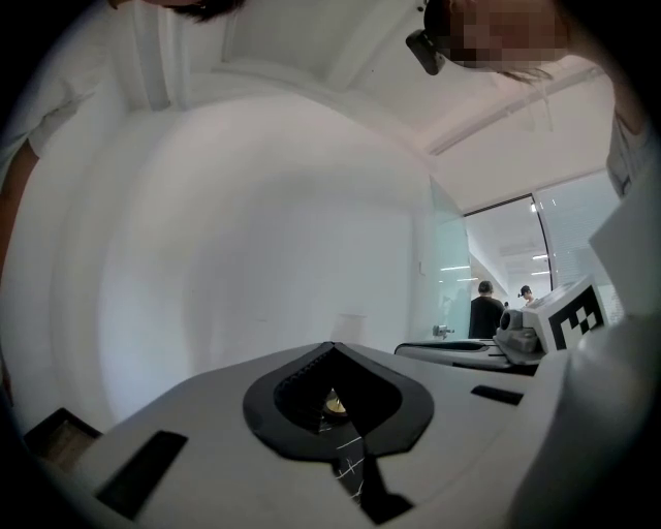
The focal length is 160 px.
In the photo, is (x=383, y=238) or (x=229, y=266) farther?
(x=383, y=238)

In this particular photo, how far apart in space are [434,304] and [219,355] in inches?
53.73

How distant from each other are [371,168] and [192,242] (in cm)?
111.5

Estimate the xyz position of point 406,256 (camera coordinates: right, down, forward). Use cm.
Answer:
(51.5, -5.4, 99.4)

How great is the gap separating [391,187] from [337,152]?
1.527 ft

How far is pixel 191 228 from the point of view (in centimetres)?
49.8

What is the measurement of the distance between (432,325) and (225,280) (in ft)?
4.345

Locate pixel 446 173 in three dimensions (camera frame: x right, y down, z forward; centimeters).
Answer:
(164.6, -130.0, 171.6)

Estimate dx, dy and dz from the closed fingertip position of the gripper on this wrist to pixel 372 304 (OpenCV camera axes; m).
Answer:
(0.222, 0.164, 0.714)

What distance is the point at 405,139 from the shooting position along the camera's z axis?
1573mm

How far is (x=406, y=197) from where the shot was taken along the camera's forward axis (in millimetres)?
1092

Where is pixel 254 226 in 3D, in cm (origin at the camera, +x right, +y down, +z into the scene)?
(-32.0, -16.1, 61.2)

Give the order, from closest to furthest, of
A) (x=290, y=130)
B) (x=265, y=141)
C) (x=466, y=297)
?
(x=265, y=141)
(x=290, y=130)
(x=466, y=297)

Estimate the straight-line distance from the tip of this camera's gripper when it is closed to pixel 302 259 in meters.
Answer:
0.596

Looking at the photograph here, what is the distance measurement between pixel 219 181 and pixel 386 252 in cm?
95.8

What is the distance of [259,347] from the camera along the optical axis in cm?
56.0

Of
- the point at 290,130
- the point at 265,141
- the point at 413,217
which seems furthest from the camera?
the point at 413,217

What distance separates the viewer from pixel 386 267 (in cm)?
90.4

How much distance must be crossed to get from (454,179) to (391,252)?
1.815 m

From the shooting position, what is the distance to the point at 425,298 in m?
1.038

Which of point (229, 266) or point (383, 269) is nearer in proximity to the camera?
point (229, 266)

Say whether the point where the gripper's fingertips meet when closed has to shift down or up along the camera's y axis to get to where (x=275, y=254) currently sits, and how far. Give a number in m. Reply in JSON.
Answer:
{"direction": "up", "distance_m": 0.096}

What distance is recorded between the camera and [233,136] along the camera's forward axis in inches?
23.42

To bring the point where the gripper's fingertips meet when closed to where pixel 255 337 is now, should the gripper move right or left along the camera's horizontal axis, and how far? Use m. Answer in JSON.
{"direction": "left", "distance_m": 0.308}

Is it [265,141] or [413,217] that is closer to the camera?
[265,141]

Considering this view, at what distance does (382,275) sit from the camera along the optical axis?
2.889ft

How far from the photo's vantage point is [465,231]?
1.431 metres
